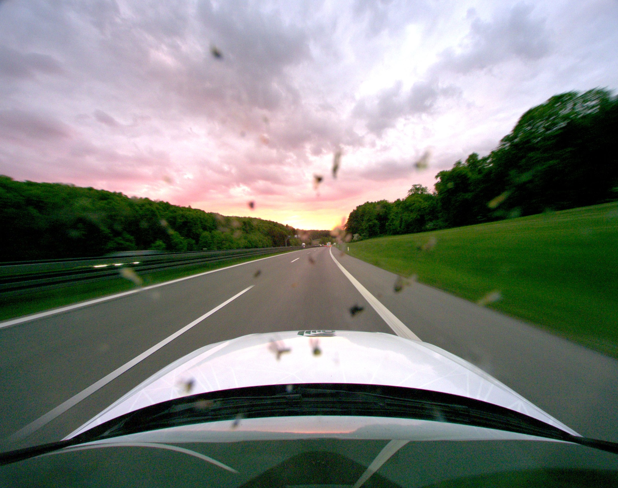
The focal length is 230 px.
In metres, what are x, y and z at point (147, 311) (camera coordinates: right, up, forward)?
(-3.99, -1.63, 5.56)

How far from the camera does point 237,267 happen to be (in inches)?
643

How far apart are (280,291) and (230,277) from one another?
454 centimetres

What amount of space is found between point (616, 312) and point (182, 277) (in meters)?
14.1

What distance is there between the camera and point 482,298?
5859mm

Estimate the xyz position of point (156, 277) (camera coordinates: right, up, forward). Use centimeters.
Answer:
(-736, -163, 1082)

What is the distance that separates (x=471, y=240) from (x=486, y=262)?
4651mm

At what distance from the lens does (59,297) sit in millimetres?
6634

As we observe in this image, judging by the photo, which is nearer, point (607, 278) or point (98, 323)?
point (98, 323)

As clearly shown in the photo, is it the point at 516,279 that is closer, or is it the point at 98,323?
the point at 98,323

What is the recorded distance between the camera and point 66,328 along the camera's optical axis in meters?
4.42

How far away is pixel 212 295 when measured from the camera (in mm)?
7170

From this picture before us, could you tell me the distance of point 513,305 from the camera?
16.8ft

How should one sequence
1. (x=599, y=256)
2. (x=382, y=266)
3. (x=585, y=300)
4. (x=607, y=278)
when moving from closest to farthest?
(x=585, y=300) < (x=607, y=278) < (x=599, y=256) < (x=382, y=266)

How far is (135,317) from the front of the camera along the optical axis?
5053 mm

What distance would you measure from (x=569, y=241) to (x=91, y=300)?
597 inches

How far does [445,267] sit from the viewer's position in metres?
10.9

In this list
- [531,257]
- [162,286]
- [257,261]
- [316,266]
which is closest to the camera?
[531,257]

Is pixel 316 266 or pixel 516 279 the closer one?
pixel 516 279

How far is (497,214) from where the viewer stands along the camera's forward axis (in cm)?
6165

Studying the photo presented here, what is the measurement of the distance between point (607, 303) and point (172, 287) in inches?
456

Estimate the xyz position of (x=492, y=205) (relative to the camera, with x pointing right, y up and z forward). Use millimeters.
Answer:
(48662, 9802, 62797)

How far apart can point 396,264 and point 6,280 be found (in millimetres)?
15065
